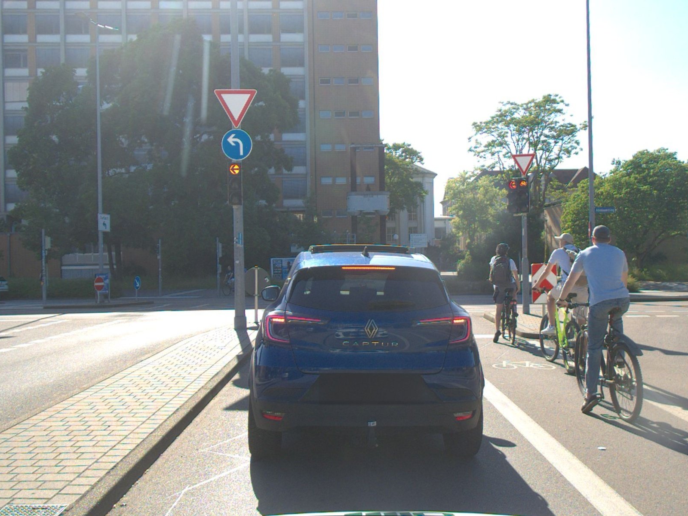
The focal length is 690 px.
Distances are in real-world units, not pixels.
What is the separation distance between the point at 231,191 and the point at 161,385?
1826 inches

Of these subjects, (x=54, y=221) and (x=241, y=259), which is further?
(x=241, y=259)

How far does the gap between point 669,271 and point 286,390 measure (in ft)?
150

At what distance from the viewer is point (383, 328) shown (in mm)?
4784

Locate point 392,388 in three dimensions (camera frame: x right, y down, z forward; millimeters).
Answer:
(340, 869, 4864)

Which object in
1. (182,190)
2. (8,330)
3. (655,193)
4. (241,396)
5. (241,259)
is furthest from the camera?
(241,259)

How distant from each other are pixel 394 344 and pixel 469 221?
238ft

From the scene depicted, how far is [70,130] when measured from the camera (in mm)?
49883

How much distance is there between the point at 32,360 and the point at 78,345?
1.78 meters

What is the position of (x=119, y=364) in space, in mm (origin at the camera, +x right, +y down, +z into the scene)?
(-3250, 1474, 10161)

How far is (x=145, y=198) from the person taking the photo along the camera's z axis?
1943 inches

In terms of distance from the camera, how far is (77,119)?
49.9 meters

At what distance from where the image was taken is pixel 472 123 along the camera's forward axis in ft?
223

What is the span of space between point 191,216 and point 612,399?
46.3 m

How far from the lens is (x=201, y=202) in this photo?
52.3m

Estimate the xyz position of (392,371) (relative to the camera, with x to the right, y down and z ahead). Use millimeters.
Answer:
(342, 754, 4835)

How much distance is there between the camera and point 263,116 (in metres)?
54.4

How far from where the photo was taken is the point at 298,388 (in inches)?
192

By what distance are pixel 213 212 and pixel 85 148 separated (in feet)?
32.5

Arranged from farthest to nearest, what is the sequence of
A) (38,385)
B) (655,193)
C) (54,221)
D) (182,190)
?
(182,190), (54,221), (655,193), (38,385)

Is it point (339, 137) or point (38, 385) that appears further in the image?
point (339, 137)

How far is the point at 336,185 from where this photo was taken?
7960 centimetres

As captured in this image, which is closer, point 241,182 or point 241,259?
point 241,182
